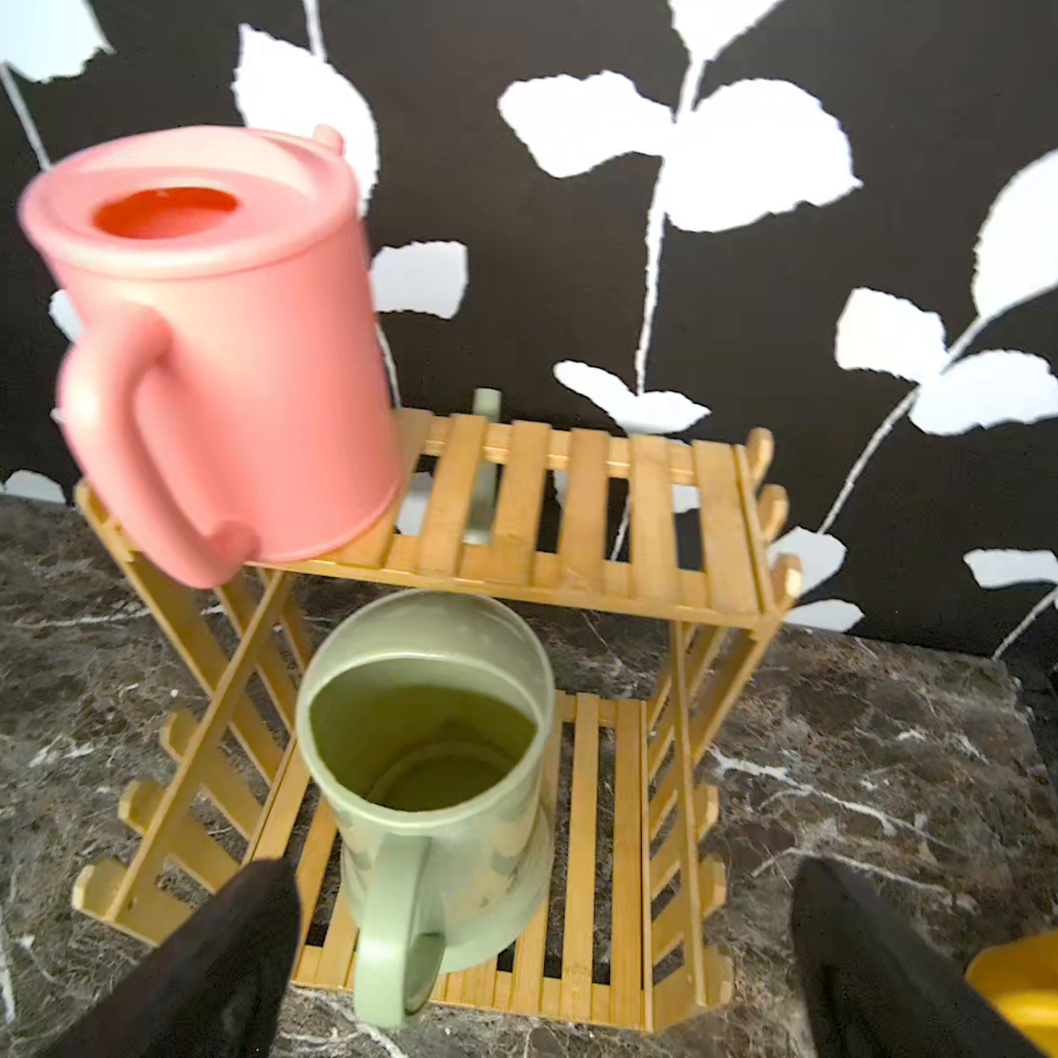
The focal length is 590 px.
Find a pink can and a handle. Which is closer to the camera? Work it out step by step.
Pink can: pixel (223, 398), depth ~ 18.7 cm
Handle: pixel (123, 343), depth ~ 15.7 cm
Depths: 15.7 < 18.7
Closer: handle
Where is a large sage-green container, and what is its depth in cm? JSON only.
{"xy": [429, 839], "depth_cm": 24.1}
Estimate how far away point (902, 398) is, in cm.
42.3
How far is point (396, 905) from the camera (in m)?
0.221
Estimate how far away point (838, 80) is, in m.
0.307
